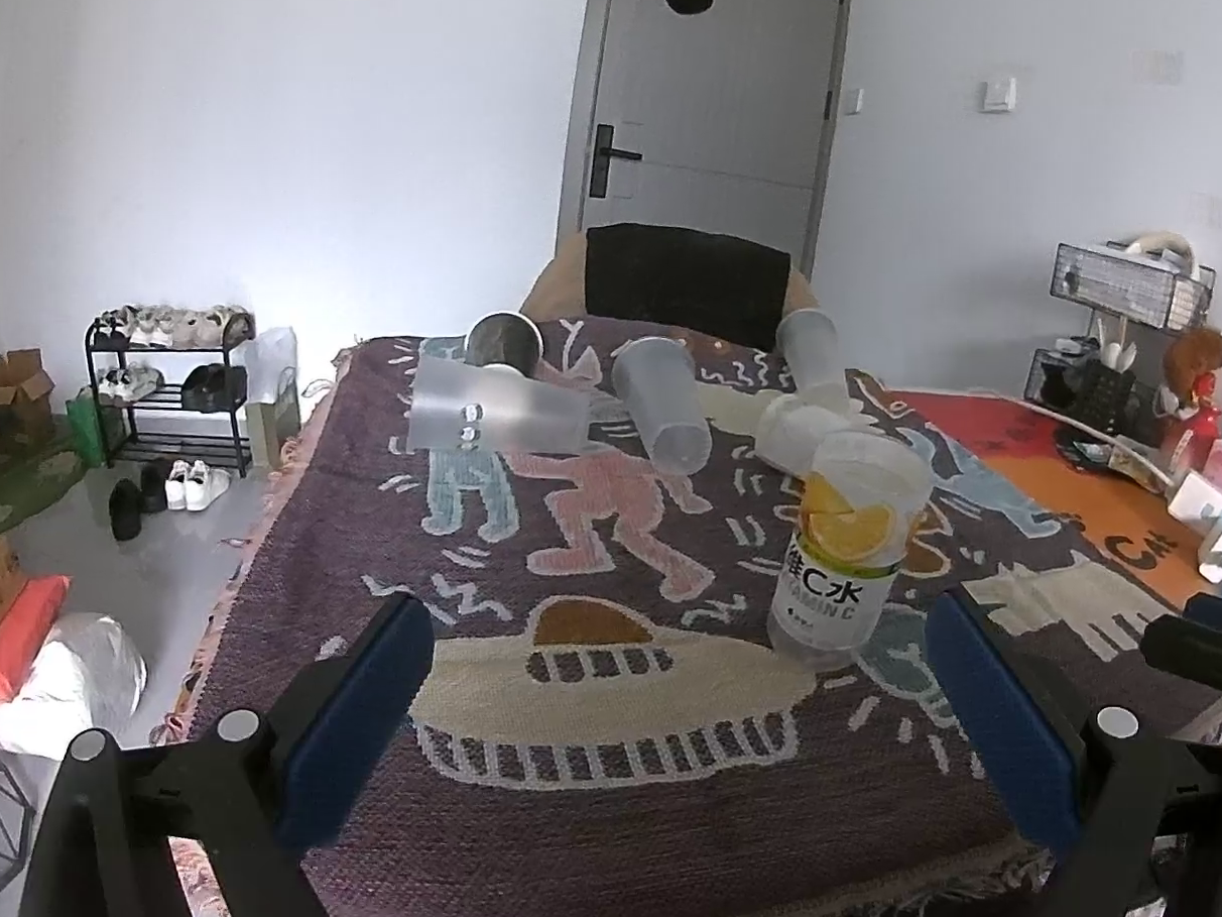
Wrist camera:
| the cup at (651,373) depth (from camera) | 594 millimetres |
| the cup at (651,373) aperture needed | 65 millimetres |
